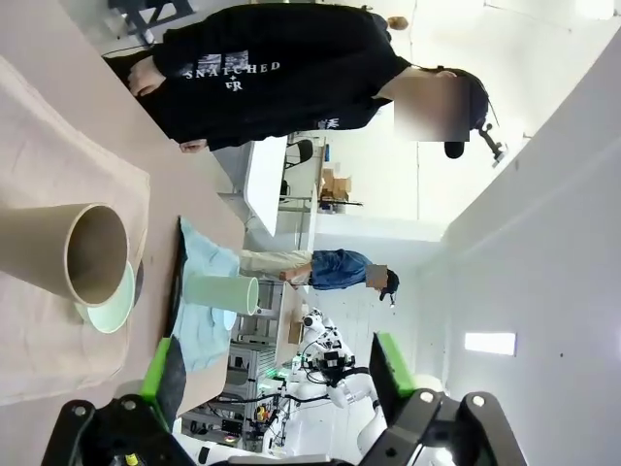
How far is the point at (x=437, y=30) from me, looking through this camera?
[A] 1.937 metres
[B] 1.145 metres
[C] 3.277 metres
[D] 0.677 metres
C
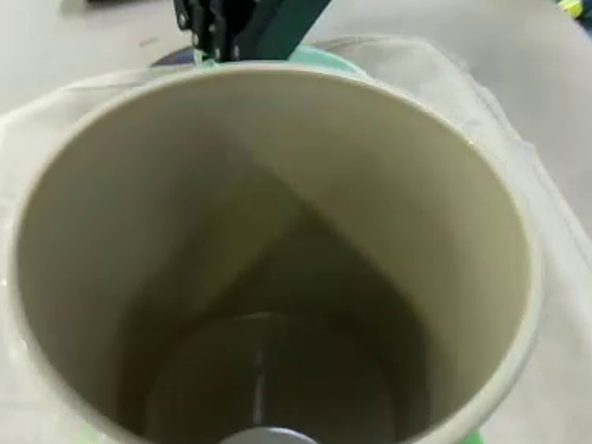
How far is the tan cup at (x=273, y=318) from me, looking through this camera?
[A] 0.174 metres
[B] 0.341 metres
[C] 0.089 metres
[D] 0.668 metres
A
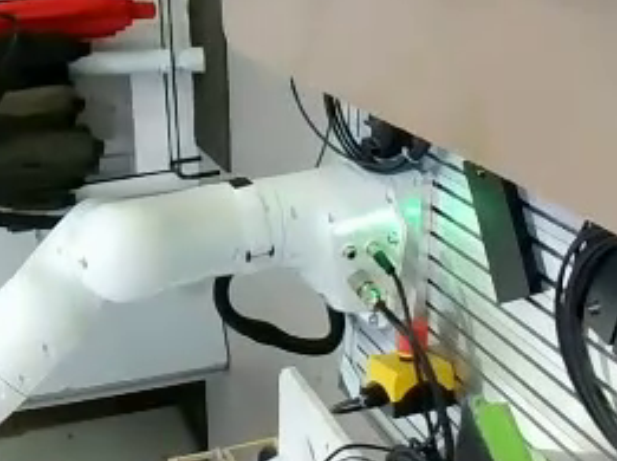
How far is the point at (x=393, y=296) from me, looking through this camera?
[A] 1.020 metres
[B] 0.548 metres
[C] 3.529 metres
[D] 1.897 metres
A
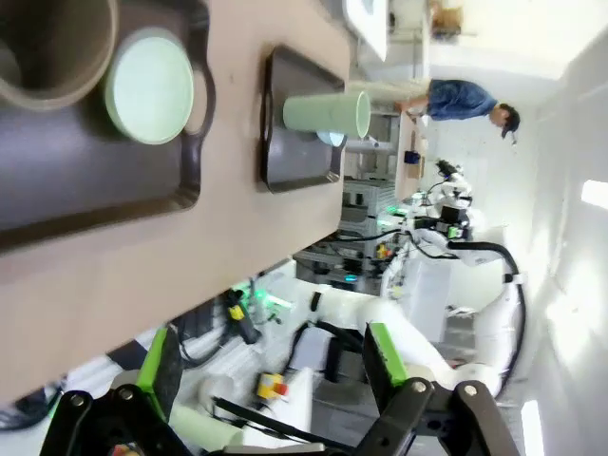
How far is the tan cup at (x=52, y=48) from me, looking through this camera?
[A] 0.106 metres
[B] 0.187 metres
B
